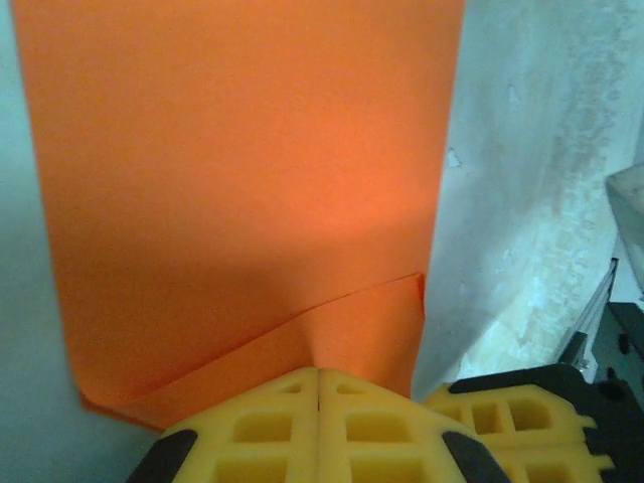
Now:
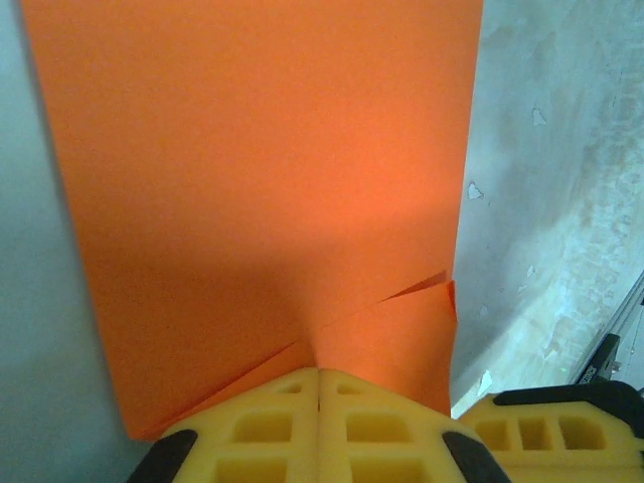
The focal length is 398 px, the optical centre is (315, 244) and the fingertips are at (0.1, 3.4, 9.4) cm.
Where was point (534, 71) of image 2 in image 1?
[509, 46]
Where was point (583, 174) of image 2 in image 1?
[553, 163]
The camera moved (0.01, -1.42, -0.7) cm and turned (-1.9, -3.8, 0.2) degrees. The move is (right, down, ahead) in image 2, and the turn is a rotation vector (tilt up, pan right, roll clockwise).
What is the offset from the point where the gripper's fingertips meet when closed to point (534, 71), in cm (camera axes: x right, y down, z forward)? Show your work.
Match in image 1: (509, 46)
Lens distortion: small
Without the rotation = (509, 46) rotated by (1.9, 3.8, -0.2) degrees = (546, 21)
Shift in y = 21 - 71 = -50 px
Pixels from centre = 21 - 244 = -223 px
Depth = (focal length · move down - pixels from centre · move ahead) / shift = (398 · (-1.42) - (-223) · (-0.7)) / (-50) = (-565.16 - 156.1) / (-50) = -721.26 / (-50) = 14.4 cm
Right of the camera ≈ 8.1 cm
Down from the camera ≈ -6.4 cm
Offset = (right, down, depth) - fingertips = (8.1, -6.4, 14.4) - (0.1, 3.4, 9.4) = (8.0, -9.8, 5.0) cm
Is that point where the fingertips would close? no
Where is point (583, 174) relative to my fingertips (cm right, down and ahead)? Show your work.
Match in image 1: (553, 163)
Lens distortion: small
Without the rotation = (553, 163) rotated by (1.9, 3.8, -0.2) degrees = (592, 144)
Shift in y = 144 - 174 = -30 px
Pixels from centre = 144 - 244 = -100 px
Depth = (focal length · move down - pixels from centre · move ahead) / shift = (398 · (-1.42) - (-100) · (-0.7)) / (-30) = (-565.16 - 70) / (-30) = -635.16 / (-30) = 21.2 cm
Right of the camera ≈ 14.5 cm
Down from the camera ≈ -3.8 cm
Offset = (right, down, depth) - fingertips = (14.5, -3.8, 21.2) - (0.1, 3.4, 9.4) = (14.4, -7.2, 11.8) cm
Is that point where the fingertips would close? no
